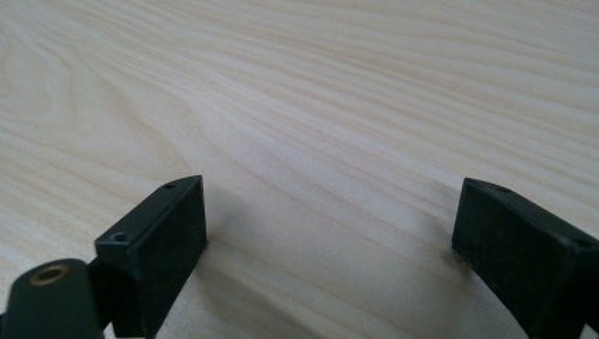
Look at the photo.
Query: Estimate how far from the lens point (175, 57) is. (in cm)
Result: 14.2 cm
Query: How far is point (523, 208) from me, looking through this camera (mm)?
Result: 69 mm
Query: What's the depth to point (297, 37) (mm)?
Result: 148 mm
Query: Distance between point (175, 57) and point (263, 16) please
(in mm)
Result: 49 mm
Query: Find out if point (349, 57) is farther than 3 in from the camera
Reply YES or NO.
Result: YES
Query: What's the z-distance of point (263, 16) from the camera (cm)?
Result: 15.6 cm
